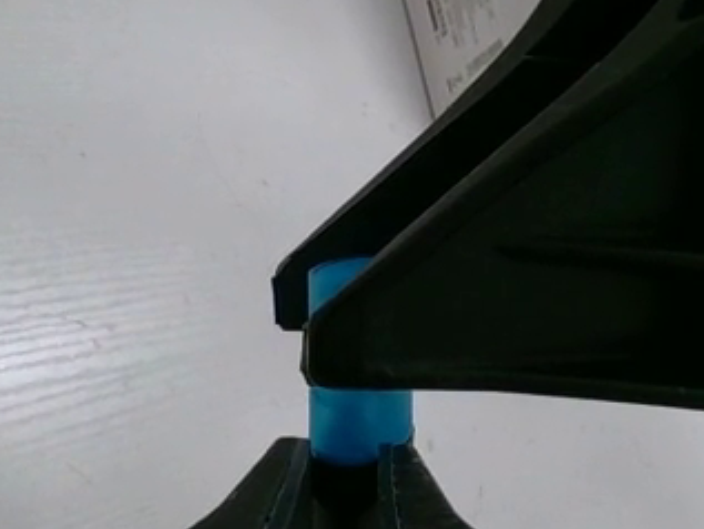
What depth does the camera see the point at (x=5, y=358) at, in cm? 26.7 cm
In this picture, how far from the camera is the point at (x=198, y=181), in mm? 352 mm
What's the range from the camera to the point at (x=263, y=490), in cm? 11.4 cm
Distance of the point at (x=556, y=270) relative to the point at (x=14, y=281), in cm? 20.1 cm
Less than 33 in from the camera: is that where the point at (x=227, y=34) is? yes
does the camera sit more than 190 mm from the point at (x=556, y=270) no
